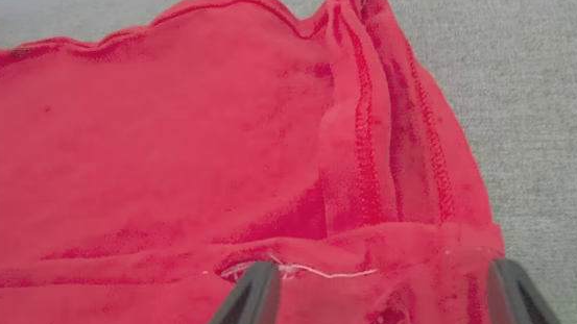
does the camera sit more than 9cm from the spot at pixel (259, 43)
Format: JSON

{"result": true}

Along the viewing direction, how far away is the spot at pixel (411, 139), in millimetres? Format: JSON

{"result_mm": 167}

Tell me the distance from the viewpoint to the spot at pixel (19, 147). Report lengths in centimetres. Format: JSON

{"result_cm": 22.7}

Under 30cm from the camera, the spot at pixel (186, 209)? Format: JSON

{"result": true}

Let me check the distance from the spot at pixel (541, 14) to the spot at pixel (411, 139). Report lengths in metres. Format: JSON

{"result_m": 0.115}

